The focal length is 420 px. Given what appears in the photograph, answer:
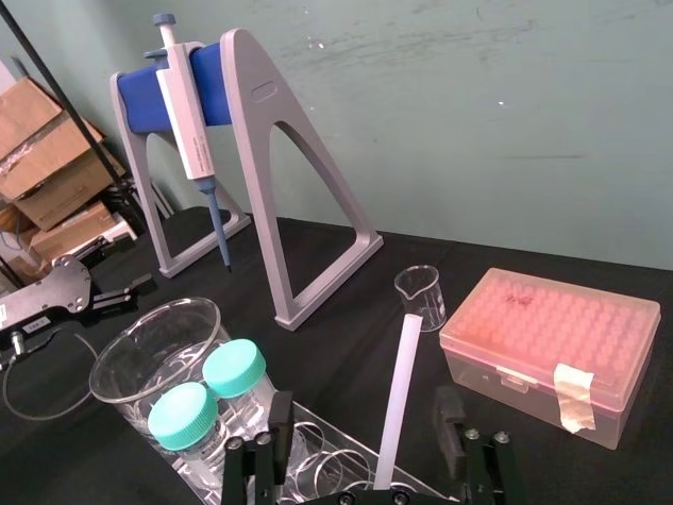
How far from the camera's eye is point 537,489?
244mm

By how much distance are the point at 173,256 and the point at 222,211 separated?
0.481ft

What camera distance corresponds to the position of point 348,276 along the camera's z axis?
48.3 centimetres

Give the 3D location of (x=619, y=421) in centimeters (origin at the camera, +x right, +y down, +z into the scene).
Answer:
(15.8, 9.5, 22.9)

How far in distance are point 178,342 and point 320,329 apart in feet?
0.480

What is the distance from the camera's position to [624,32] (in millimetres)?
481

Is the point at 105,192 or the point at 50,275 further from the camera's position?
the point at 105,192

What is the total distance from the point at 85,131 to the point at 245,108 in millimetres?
883

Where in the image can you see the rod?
(397, 386)

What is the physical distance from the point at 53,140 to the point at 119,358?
159.9cm

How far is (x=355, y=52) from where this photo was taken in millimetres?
725

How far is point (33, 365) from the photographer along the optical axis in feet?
1.822

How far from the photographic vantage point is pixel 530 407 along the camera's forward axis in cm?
27.6

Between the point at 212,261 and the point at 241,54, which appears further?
the point at 212,261

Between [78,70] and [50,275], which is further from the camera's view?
[78,70]

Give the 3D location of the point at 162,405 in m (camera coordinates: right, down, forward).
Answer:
(-0.094, 0.083, 0.224)

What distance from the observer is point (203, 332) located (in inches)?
12.77

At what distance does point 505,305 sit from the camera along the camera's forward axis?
301 mm
